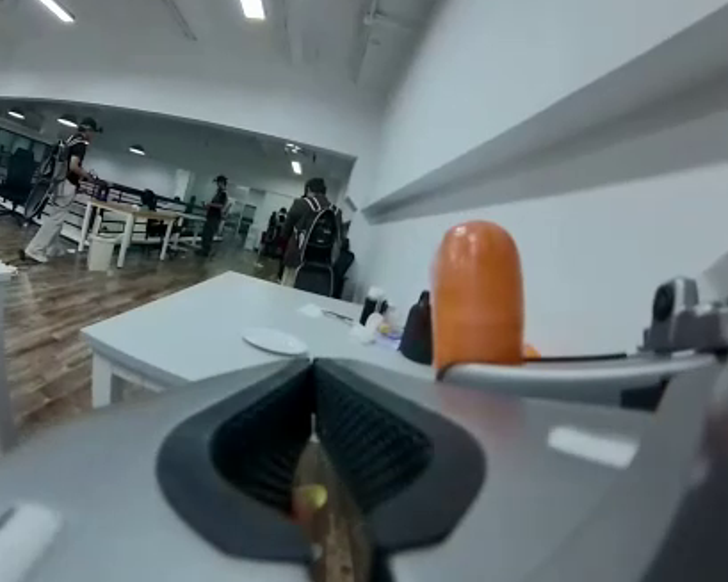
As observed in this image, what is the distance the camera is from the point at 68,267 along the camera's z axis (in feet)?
5.660

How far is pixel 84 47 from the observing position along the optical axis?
152.9cm

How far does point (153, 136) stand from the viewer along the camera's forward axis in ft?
11.119

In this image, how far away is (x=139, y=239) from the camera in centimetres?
326.2

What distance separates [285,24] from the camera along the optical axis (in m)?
1.870

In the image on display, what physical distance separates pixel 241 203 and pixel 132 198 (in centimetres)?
193.9

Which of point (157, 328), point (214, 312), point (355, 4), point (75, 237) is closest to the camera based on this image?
point (157, 328)

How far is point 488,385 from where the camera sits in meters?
0.102

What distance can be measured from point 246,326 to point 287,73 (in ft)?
10.821

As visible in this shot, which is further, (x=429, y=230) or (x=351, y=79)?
(x=351, y=79)

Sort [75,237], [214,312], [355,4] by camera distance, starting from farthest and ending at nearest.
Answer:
[75,237], [355,4], [214,312]

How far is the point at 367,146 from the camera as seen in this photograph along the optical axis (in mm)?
2880

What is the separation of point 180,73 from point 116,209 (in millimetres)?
1982

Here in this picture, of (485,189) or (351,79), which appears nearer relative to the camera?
(485,189)

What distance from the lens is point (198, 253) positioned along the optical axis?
4.271m

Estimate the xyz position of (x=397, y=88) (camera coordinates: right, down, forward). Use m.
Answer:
(0.432, -1.983, 2.230)

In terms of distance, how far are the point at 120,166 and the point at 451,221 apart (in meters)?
5.660

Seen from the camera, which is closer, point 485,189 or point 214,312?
point 214,312

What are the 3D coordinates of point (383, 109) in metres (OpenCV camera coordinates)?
(0.324, -2.147, 2.789)

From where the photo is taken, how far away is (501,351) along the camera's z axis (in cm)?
11.8

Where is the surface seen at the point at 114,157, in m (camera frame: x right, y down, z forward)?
(-4.664, -2.330, 3.254)

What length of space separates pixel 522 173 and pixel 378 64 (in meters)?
2.452

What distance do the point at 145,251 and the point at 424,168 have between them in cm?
406.2
